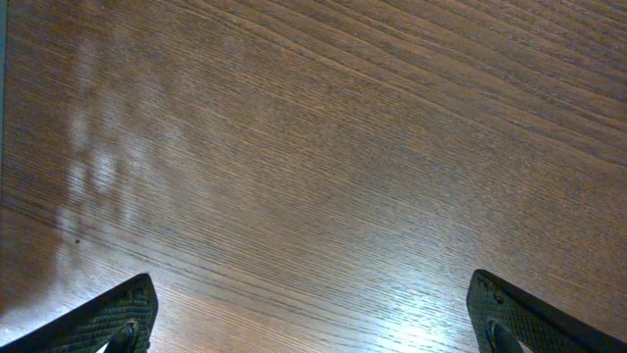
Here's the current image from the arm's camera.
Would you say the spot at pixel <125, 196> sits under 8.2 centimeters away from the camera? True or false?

false

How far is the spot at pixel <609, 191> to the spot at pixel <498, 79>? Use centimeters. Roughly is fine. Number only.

8

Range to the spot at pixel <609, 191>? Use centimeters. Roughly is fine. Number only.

16

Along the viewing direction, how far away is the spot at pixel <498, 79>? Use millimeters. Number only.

150

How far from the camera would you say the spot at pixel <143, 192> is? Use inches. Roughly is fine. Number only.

8

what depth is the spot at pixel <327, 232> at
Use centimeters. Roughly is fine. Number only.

19

